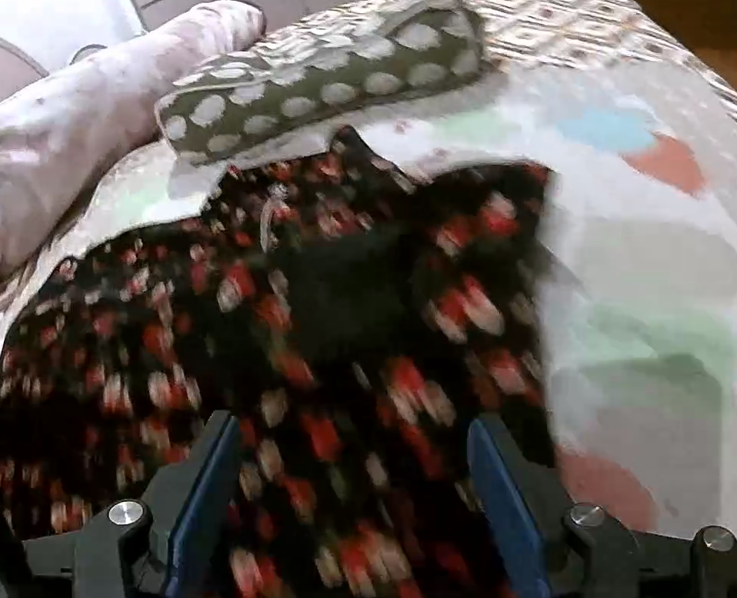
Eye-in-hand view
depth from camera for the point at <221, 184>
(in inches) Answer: 17.0 inches
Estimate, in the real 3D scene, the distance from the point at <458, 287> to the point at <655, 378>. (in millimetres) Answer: 116 millimetres
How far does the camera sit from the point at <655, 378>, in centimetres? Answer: 20.9 centimetres
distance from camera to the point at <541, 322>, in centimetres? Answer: 25.7 centimetres
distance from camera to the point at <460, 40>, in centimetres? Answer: 46.8 centimetres
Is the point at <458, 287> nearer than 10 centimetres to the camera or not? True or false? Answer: false
